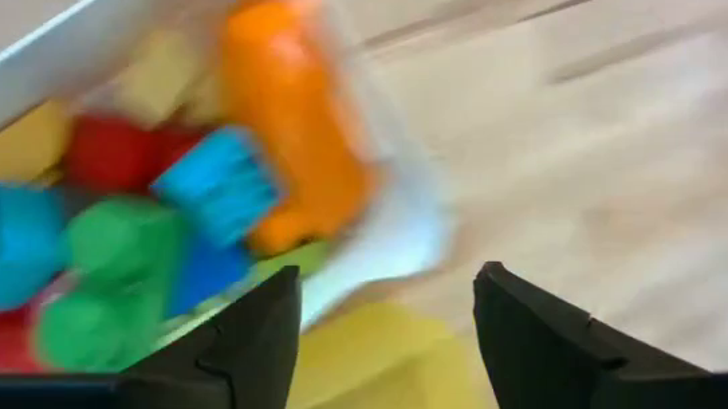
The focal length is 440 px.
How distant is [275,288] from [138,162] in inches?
4.22

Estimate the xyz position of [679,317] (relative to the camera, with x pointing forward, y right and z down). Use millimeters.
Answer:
(361, 257, 92)

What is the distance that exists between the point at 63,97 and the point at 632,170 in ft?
1.116

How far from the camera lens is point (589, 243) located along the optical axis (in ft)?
1.020

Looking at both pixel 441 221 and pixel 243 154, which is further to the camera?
pixel 441 221

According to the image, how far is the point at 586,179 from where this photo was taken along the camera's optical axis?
0.299m

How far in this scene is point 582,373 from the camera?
0.211 ft

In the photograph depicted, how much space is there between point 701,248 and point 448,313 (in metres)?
0.232

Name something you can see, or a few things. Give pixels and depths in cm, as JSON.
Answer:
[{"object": "orange block", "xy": [296, 113], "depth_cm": 15.0}]

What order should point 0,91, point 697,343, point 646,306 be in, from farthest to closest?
point 697,343
point 646,306
point 0,91

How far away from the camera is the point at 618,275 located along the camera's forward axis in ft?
1.074

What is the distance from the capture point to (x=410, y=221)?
0.185 m

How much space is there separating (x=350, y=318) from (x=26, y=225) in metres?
0.165

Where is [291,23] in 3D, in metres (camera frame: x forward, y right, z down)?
(0.139, -0.024, -0.059)

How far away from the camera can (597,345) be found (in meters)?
0.066

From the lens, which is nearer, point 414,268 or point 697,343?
point 414,268

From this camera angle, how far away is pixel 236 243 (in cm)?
18.3

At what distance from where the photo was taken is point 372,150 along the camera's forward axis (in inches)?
6.81
